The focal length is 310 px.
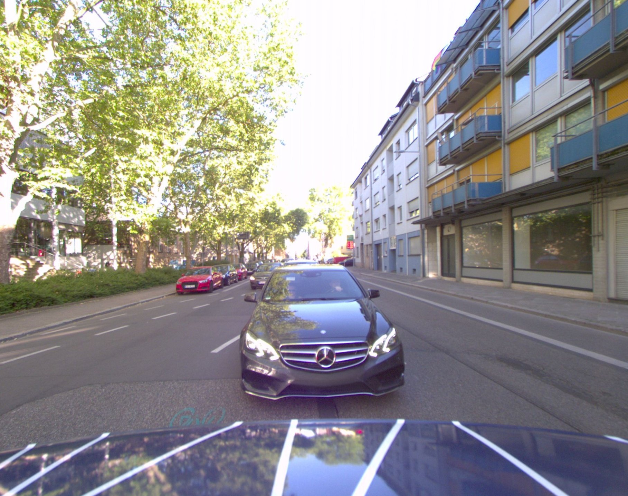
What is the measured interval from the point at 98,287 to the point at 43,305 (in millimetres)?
3734

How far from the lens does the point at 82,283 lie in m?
13.2

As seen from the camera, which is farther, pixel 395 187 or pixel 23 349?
pixel 395 187

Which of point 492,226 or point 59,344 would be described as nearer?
point 59,344

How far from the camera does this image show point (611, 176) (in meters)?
8.85

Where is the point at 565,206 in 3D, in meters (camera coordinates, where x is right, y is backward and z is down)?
(8.12, -10.86, -1.30)

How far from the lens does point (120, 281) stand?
1580cm

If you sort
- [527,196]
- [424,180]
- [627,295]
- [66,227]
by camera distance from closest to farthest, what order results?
[627,295] < [527,196] < [424,180] < [66,227]

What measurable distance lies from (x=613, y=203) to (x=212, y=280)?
15614 millimetres

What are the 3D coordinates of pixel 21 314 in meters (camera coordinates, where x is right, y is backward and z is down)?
(-9.23, -9.24, 2.11)

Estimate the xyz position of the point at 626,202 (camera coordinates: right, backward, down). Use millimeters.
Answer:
(8241, -8972, -1177)

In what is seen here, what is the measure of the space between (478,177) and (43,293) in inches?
742

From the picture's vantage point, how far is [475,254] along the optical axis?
57.0ft

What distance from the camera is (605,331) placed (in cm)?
697

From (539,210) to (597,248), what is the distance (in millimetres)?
2721

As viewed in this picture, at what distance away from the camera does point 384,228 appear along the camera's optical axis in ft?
107

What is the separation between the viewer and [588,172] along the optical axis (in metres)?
8.35

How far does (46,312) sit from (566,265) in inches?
936

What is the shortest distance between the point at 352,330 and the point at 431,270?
19223mm

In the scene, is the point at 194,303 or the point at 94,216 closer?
the point at 194,303

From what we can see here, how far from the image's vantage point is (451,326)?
782cm

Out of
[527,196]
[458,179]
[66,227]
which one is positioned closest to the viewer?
[527,196]

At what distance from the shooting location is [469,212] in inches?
608
